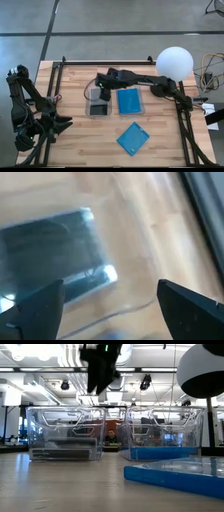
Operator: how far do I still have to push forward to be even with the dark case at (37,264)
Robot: 6.3 inches
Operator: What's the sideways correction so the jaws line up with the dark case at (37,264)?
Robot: 3.9 inches left
